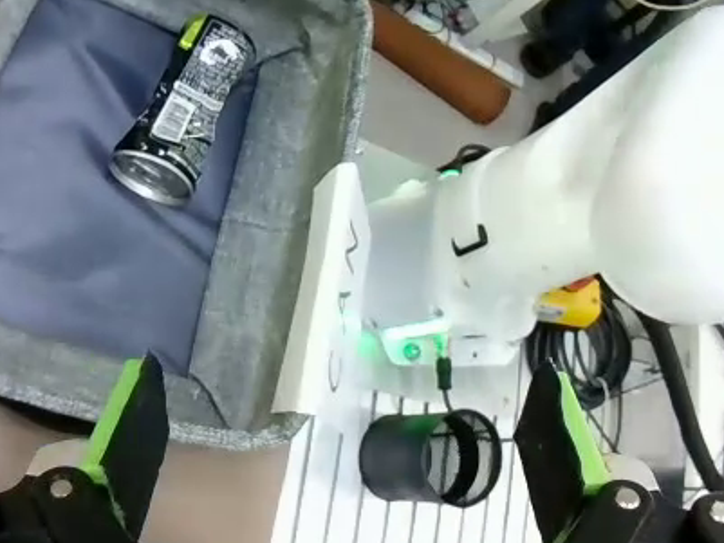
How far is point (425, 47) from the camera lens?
146.9cm

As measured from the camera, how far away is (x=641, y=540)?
92 millimetres

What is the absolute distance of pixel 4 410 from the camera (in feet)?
0.98

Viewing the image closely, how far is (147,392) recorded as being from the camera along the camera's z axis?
0.13 metres

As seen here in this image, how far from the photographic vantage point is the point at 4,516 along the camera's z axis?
88 mm
